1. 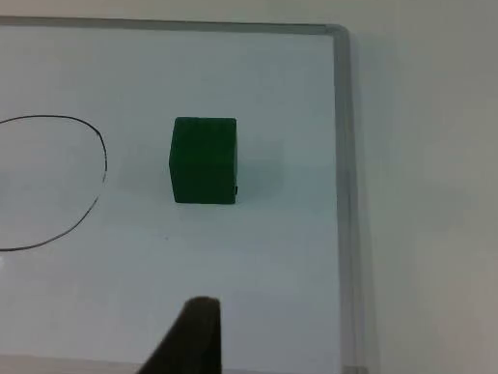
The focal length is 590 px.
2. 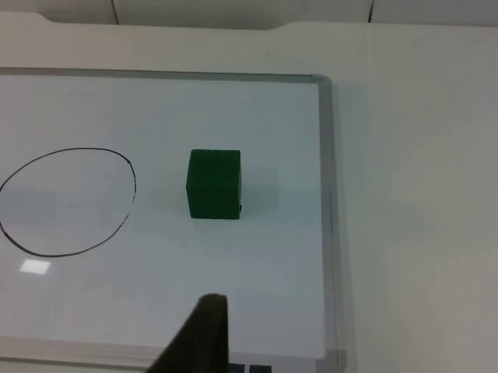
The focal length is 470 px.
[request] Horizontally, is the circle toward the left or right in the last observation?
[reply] left
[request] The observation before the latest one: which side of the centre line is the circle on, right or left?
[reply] left
